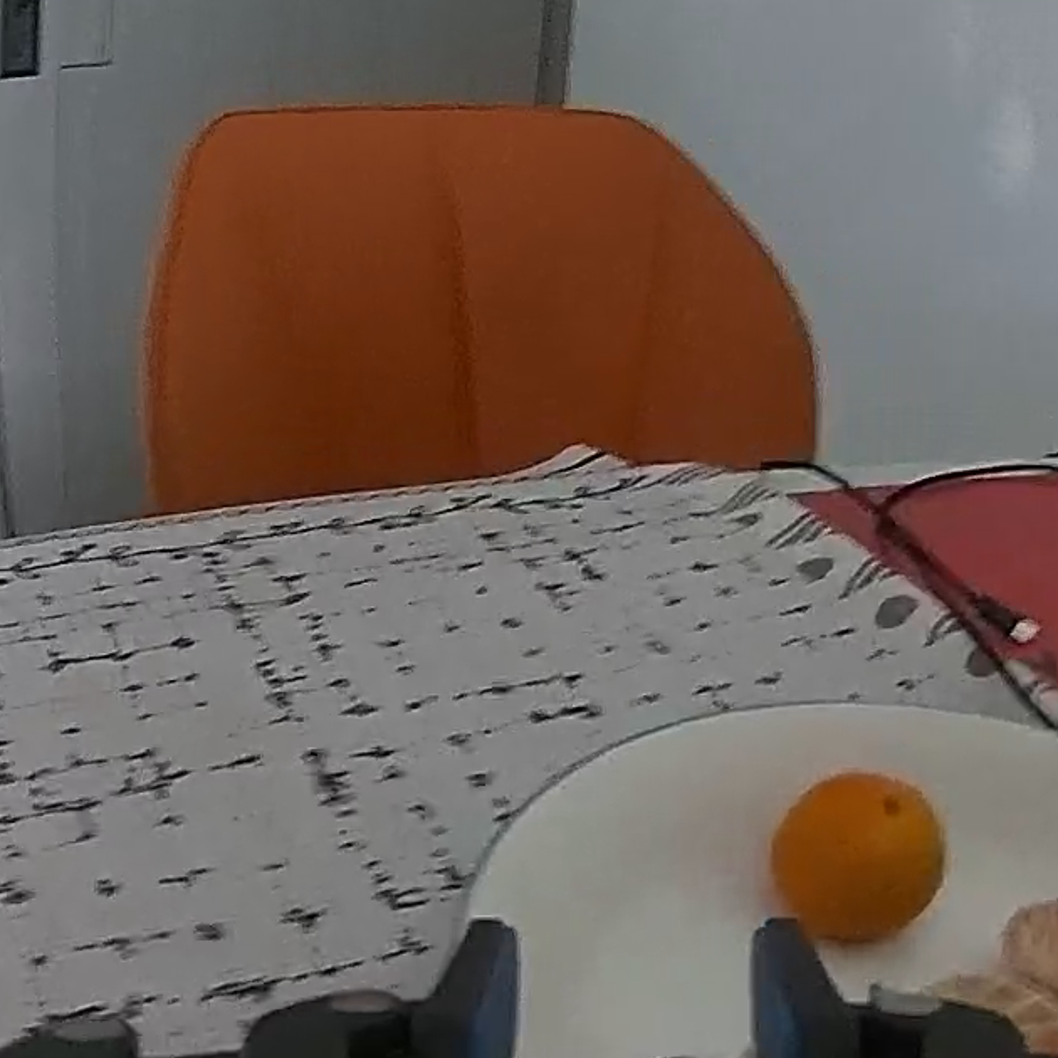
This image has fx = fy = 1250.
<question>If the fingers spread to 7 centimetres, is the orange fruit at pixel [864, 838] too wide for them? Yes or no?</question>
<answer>No.</answer>
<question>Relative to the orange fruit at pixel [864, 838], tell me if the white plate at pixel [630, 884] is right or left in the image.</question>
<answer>Left.</answer>
